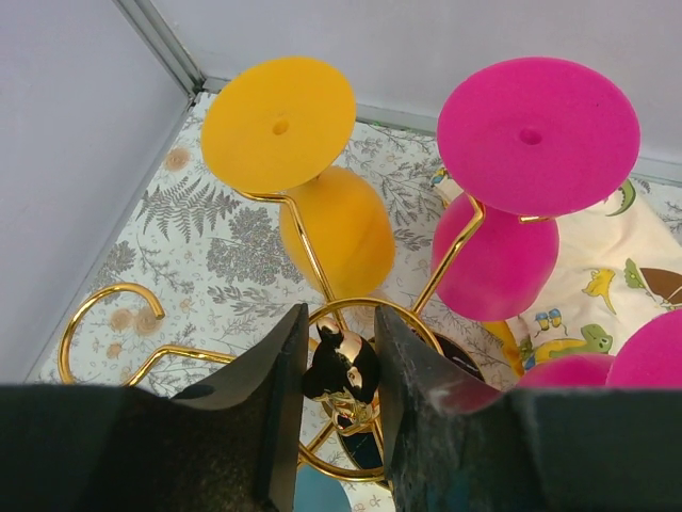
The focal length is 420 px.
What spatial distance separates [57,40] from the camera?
48.3cm

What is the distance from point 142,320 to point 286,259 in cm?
19.7

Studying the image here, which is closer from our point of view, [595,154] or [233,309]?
[595,154]

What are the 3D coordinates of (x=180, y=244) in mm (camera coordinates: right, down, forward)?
(-216, -21, 547)

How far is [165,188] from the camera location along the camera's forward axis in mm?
587

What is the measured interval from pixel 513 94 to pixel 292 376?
0.493ft

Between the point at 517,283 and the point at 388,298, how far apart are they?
0.229m

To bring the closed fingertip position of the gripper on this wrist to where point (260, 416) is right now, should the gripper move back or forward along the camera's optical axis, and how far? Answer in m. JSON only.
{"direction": "back", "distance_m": 0.099}

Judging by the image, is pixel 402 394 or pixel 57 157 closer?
pixel 402 394

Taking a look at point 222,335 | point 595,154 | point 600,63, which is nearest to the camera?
point 595,154

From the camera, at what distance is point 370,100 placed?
56.7 centimetres

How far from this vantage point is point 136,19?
0.554 m

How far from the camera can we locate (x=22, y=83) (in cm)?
46.5

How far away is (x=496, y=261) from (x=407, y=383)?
172mm

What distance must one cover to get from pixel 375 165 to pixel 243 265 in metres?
0.208

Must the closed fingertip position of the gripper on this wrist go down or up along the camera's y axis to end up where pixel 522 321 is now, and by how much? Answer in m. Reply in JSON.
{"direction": "down", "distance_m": 0.038}

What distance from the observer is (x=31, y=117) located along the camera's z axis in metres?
0.482

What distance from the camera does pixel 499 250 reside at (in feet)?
0.760

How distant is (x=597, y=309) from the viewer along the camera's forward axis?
37.1 cm

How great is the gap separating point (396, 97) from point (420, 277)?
0.243m

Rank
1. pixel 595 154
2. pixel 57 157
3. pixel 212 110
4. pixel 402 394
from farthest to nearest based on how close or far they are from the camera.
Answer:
pixel 57 157
pixel 212 110
pixel 595 154
pixel 402 394

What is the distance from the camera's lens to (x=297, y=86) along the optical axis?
0.645 ft

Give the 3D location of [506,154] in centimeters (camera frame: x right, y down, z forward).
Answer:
(6.3, -4.2, 16.3)

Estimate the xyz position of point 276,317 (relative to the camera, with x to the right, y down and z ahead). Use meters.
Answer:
(-0.079, 0.065, 0.484)

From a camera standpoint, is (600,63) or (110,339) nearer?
(600,63)

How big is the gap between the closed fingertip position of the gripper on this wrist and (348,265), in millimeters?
123

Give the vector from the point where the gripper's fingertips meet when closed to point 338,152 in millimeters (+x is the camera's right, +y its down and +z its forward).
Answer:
(-2, -65, 30)
